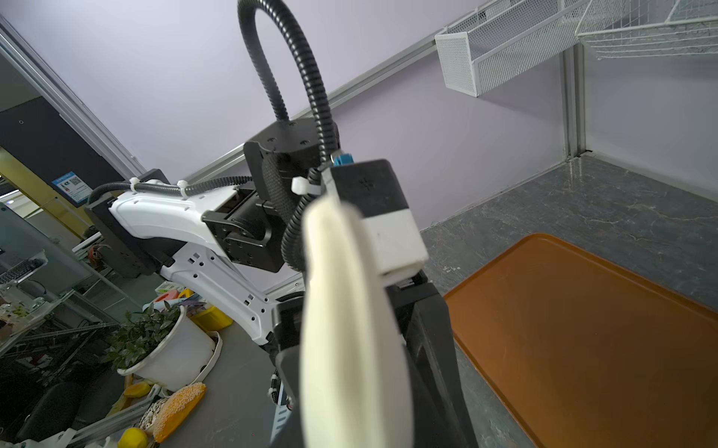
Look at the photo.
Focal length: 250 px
lens-to-surface at (651, 249) distance - 39.9 cm
distance between the surface at (593, 119) and the surface at (651, 249) - 34.7 cm
dist the surface at (529, 220) to the surface at (507, 408) - 36.8 cm
